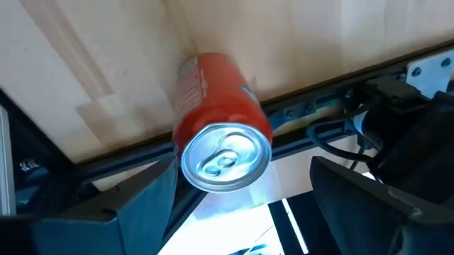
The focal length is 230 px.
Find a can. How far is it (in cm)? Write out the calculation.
Location: (223, 131)
Edge pixels: (173, 135), (261, 110)
Apparent span = sqrt((261 - 173)^2 + (135 - 110)^2) = 91 px
Real span: about 6.4 cm
Depth = focal length * real span / apparent span = 230 * 6.4 / 91 = 16.2 cm
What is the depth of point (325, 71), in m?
0.27
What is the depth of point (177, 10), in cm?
21.5
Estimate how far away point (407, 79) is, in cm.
20.4
